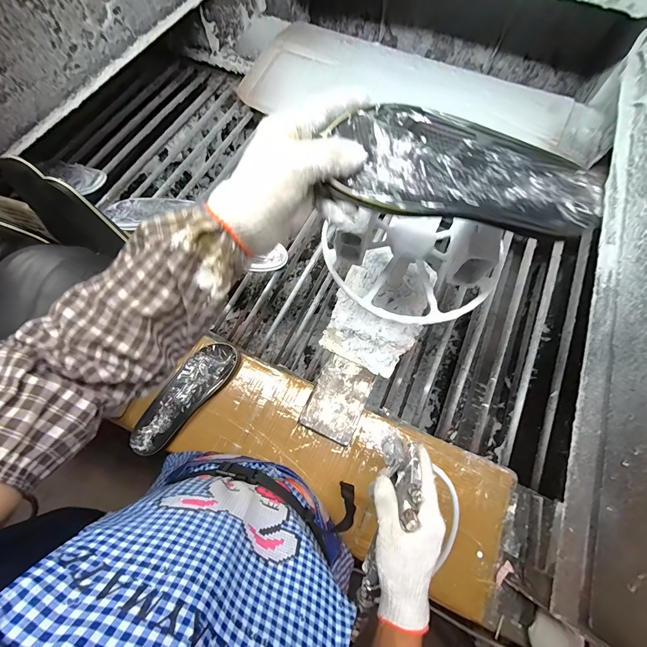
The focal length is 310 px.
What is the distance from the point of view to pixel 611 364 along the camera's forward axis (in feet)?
1.698

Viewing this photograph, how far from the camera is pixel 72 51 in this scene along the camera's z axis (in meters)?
0.727

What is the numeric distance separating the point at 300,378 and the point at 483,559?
0.462m

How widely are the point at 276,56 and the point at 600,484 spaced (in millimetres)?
1428

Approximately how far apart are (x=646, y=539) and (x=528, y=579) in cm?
22.7

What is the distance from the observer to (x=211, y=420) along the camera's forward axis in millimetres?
635

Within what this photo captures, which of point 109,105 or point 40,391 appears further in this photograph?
point 109,105

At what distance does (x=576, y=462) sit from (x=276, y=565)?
0.472 metres

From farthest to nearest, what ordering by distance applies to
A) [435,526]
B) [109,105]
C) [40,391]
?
1. [109,105]
2. [435,526]
3. [40,391]

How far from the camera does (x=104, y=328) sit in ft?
0.921

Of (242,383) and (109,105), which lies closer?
(242,383)

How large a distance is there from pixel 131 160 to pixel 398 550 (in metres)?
1.238

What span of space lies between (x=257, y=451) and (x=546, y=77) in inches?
70.67

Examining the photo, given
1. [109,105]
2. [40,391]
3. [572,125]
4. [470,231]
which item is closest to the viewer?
[40,391]

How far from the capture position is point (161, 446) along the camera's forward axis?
0.603 metres

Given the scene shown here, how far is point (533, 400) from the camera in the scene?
962 mm

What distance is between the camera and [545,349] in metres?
1.027

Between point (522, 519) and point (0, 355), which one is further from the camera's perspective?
point (522, 519)

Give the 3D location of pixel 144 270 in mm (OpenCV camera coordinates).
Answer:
(-158, -47, 271)

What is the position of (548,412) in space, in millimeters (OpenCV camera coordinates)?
(494, 194, 675)

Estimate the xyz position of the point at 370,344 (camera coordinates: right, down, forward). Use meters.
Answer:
(0.097, 0.042, 0.631)

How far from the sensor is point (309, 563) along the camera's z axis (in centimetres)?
30.8

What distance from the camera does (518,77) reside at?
1.315m
